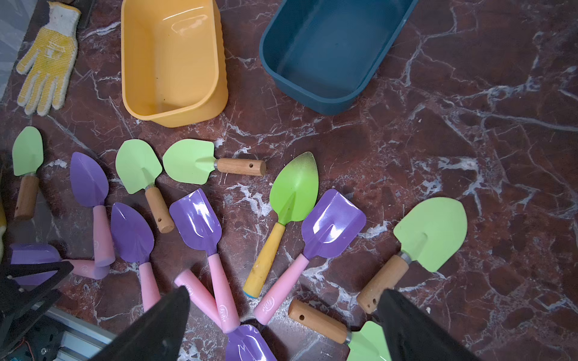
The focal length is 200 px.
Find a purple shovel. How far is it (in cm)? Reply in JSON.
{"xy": [336, 220], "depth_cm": 29.6}
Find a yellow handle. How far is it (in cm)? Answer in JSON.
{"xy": [259, 271], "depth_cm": 28.5}
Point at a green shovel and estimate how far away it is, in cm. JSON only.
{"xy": [296, 184], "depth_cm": 32.1}
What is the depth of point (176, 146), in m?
0.364
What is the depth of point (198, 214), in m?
0.331
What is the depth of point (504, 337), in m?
0.259
